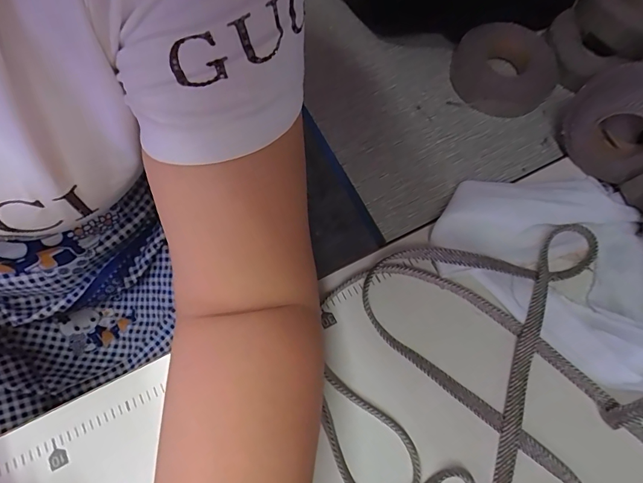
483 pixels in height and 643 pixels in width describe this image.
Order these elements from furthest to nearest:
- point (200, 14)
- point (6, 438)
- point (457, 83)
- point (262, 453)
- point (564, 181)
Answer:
point (457, 83) → point (564, 181) → point (6, 438) → point (262, 453) → point (200, 14)

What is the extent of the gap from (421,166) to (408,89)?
3.26 inches

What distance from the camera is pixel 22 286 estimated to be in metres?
0.393

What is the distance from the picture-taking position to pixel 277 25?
169 mm

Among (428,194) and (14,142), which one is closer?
(14,142)

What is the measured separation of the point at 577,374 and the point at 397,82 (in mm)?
288

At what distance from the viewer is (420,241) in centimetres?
32.8

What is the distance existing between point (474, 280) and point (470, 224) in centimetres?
4.6

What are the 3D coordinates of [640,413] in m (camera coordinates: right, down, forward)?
(0.206, 0.111, 0.264)

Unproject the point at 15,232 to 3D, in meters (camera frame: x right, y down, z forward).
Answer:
(-0.200, -0.006, 0.268)

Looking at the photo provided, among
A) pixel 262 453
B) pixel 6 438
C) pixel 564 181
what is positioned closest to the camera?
pixel 262 453

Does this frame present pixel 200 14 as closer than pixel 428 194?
Yes

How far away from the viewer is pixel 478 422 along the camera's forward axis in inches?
11.15

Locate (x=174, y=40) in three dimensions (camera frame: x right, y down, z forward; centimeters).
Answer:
(-5.7, -7.8, 15.8)

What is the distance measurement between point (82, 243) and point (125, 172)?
17.3cm

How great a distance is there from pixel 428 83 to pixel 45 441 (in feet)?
1.379

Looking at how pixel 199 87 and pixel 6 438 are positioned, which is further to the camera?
pixel 6 438

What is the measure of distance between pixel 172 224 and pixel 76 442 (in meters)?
0.173

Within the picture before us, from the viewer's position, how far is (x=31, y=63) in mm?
187

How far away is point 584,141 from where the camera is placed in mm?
344

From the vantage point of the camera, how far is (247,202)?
0.208m

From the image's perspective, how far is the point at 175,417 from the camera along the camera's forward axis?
210 mm

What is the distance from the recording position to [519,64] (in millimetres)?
375
